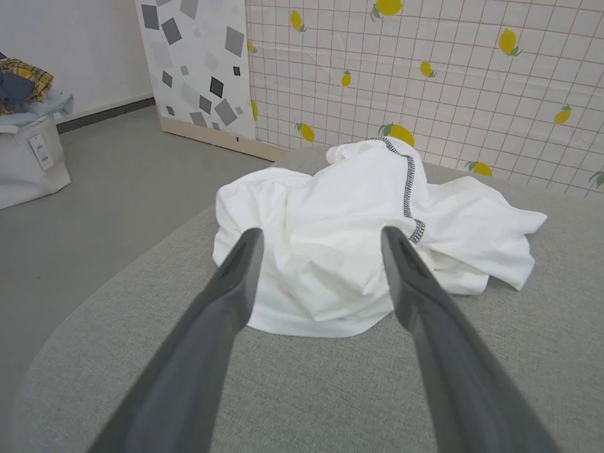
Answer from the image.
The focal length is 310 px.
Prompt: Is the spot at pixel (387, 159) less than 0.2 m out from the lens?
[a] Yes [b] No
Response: [b] No

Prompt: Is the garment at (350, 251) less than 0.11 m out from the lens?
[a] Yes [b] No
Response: [b] No

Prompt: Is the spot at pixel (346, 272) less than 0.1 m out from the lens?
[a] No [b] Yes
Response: [a] No

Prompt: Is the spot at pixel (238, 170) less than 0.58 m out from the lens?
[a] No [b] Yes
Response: [a] No

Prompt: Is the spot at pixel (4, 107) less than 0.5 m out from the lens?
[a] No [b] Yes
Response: [a] No

